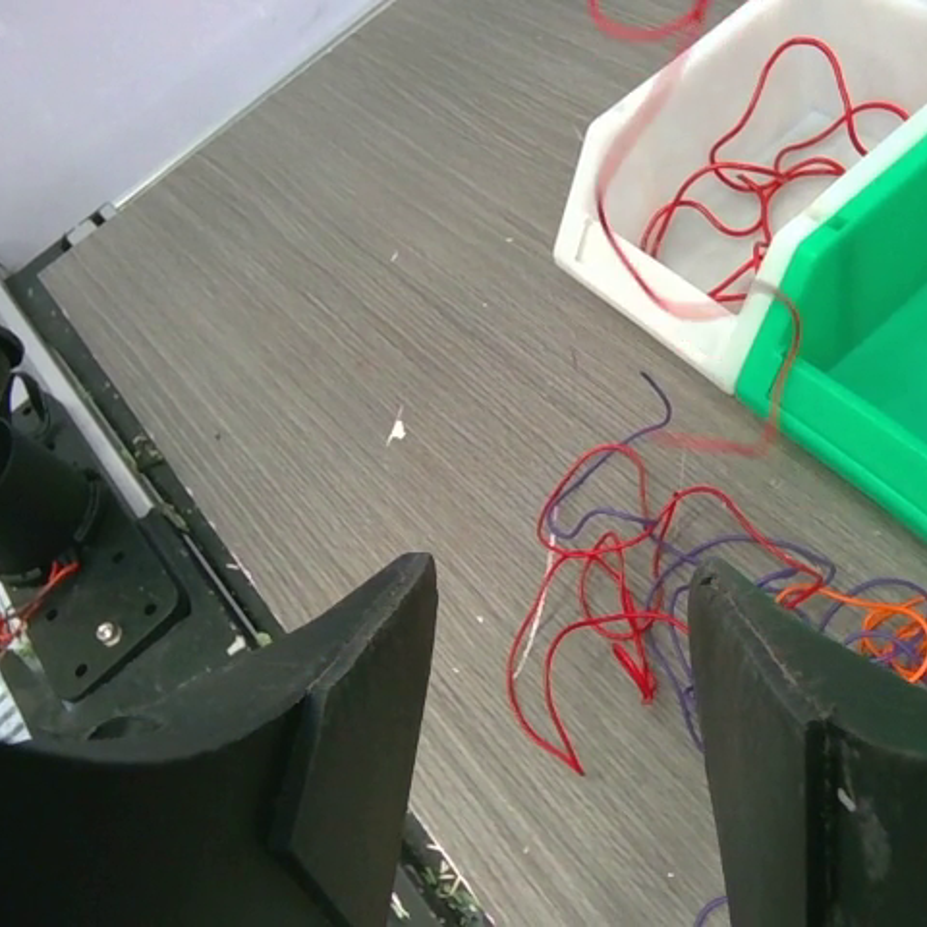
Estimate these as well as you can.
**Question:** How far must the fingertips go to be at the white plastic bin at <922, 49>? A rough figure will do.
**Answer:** 33 centimetres

